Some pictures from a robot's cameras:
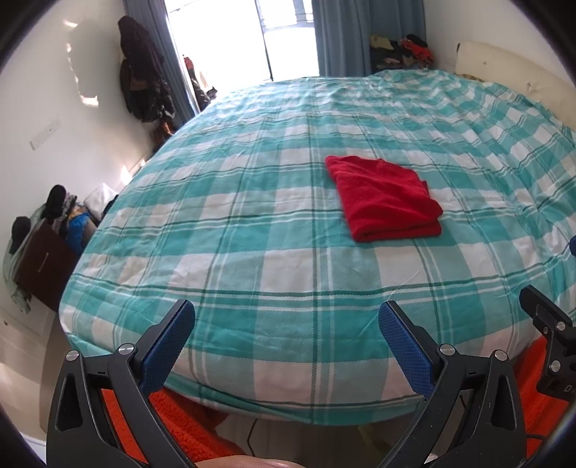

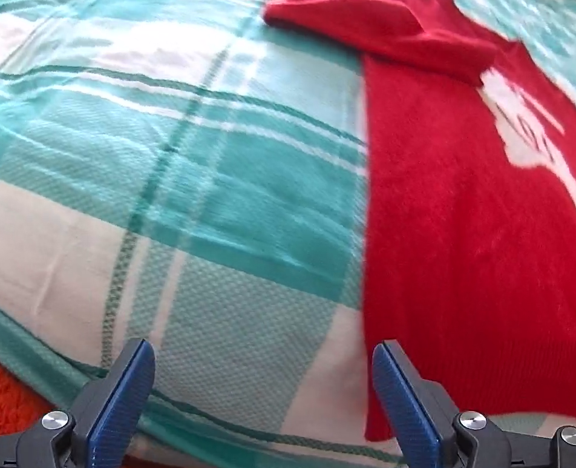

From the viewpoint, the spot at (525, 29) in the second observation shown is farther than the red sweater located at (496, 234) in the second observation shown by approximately 38.5cm.
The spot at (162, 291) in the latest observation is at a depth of 14.4cm.
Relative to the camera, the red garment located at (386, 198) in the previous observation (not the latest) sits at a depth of 36.5cm.
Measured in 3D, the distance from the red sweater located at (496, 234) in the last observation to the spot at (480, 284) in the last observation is 3.8cm.
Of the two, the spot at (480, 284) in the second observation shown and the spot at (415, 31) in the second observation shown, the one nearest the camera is the spot at (480, 284) in the second observation shown.
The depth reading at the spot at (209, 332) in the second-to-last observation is 27.8cm.
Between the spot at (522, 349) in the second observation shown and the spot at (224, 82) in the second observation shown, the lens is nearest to the spot at (522, 349) in the second observation shown.
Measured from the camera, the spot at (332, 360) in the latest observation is 15.5cm away.
